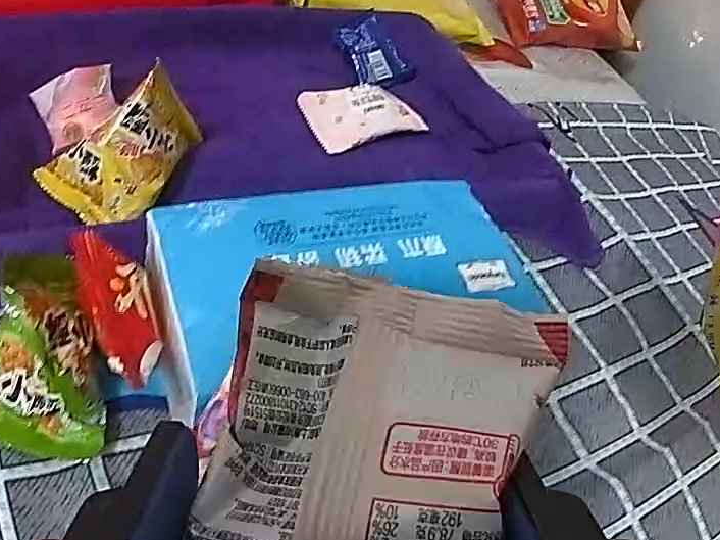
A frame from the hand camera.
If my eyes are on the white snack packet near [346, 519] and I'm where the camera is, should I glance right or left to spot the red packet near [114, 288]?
left
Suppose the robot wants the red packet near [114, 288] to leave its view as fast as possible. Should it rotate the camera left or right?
right
